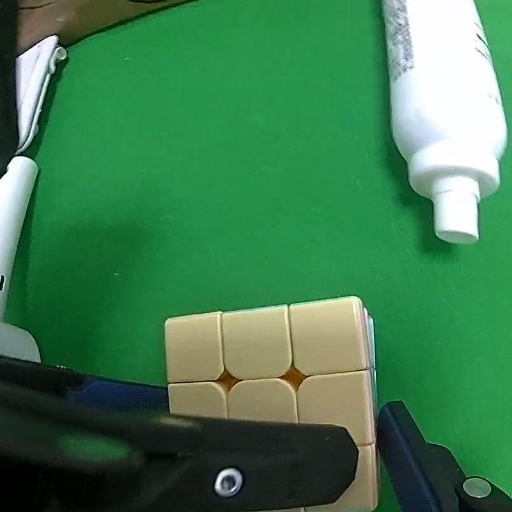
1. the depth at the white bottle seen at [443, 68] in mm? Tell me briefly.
The depth of the white bottle seen at [443, 68] is 121 millimetres.
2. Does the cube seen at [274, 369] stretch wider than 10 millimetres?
yes
